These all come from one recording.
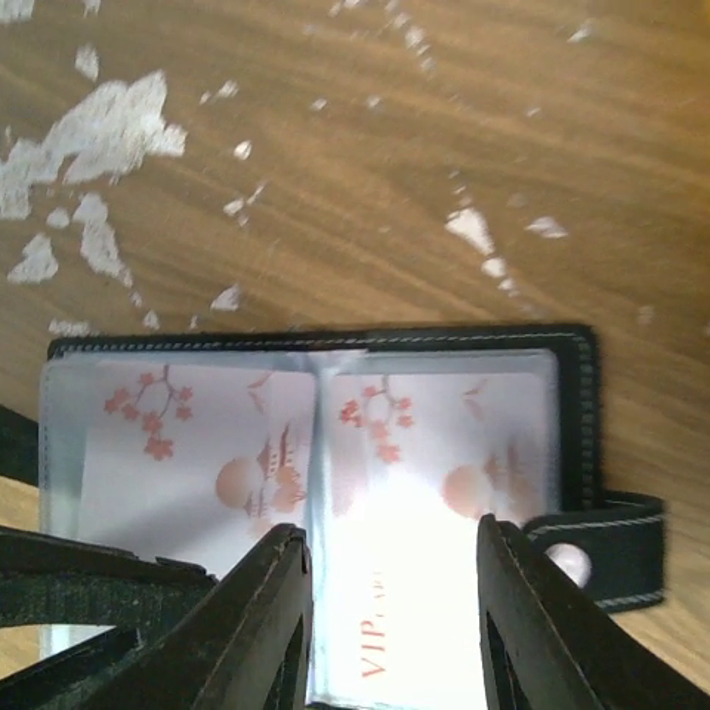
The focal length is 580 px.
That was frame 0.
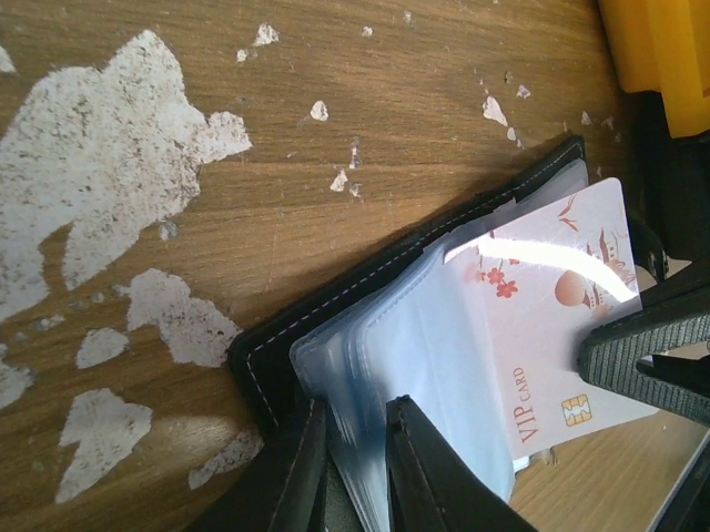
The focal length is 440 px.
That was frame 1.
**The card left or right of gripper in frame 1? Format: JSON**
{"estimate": "right"}

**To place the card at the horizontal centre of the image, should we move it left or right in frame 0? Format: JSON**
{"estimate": "right"}

